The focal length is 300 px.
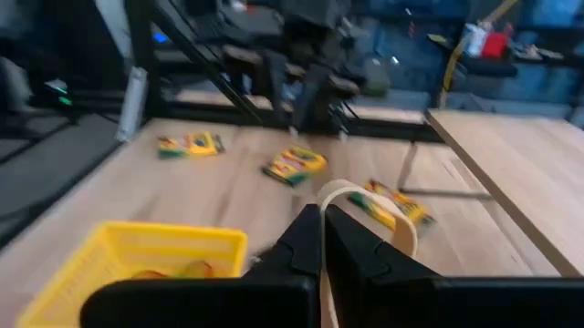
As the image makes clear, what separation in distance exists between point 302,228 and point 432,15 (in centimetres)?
345.9

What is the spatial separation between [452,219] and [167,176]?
1.467 ft

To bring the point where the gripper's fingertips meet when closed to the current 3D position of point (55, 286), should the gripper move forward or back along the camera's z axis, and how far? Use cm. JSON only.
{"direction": "forward", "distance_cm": 13.1}

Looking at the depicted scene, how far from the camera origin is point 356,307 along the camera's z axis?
0.07 meters

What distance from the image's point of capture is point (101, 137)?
0.61 meters

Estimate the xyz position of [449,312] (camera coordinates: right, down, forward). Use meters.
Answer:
(0.018, 0.018, 0.036)

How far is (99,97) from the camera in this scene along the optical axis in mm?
681

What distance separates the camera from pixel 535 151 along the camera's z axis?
1.080 feet

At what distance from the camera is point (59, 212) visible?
387 mm

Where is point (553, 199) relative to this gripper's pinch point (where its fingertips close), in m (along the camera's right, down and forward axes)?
(0.207, 0.011, 0.143)

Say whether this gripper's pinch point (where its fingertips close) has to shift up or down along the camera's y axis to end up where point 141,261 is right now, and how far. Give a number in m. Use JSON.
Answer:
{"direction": "down", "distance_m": 0.086}

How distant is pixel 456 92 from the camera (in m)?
2.86

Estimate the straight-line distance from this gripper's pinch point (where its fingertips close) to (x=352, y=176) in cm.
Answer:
41.5

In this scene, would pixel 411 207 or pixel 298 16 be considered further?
pixel 411 207

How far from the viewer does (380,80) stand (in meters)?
3.28

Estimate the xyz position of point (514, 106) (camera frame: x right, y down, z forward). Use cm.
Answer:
(227.6, -63.5, 312.4)

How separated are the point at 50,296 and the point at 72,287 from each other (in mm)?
23

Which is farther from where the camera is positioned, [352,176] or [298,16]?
[352,176]

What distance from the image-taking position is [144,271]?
31.8 cm

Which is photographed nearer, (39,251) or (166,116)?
(39,251)

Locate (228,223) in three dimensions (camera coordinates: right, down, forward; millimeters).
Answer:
(-97, 78, 396)

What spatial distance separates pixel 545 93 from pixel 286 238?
4100 mm

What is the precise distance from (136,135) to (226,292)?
631 millimetres

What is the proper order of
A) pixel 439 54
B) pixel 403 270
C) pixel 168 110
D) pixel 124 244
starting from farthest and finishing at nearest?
pixel 439 54 > pixel 168 110 > pixel 124 244 > pixel 403 270

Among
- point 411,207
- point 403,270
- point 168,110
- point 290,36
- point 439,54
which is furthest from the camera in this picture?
point 439,54

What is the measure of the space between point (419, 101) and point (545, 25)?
119.1cm

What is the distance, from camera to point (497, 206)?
1.556 ft
